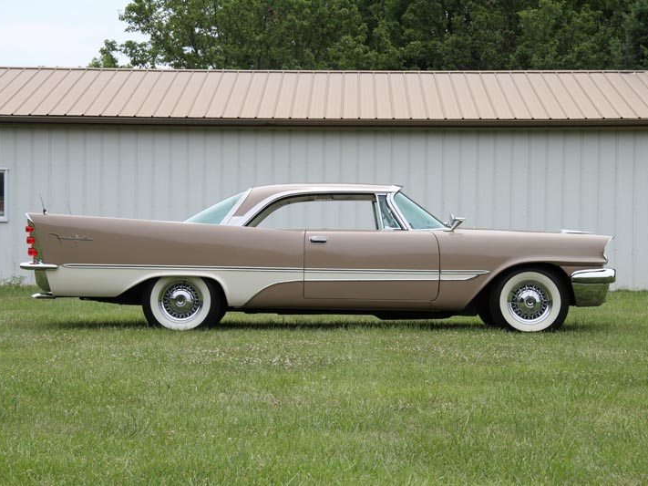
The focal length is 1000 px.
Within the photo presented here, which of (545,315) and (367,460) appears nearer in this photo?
(367,460)

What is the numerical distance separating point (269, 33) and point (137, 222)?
3025cm

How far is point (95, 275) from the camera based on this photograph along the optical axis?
31.2 feet

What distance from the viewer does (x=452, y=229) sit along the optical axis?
32.2ft

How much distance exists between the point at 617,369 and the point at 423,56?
31.2 meters

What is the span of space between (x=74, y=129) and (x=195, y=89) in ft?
8.15

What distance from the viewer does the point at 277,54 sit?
38.5 meters

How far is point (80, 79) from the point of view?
62.0 feet

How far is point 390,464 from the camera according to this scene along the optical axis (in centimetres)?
438

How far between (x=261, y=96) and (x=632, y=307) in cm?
797

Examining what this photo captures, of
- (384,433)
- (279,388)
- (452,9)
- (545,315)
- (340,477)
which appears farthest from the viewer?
(452,9)

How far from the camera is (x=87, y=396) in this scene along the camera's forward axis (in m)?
5.89

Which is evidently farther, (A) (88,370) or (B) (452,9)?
(B) (452,9)

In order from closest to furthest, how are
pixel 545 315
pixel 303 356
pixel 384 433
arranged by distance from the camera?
pixel 384 433, pixel 303 356, pixel 545 315

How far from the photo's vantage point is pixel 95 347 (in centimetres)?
803

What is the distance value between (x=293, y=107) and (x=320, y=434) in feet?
42.2

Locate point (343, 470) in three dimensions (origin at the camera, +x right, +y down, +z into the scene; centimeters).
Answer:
(8, 96, 425)

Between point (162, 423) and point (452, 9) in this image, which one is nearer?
point (162, 423)

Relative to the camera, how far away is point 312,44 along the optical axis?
39689 millimetres

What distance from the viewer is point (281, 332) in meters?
9.49

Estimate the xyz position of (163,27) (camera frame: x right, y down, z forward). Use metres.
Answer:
(-6.49, -8.70, 40.64)

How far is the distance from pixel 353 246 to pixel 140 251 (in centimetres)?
202

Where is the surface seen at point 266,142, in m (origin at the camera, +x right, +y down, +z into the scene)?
(-0.97, -1.69, 16.94)
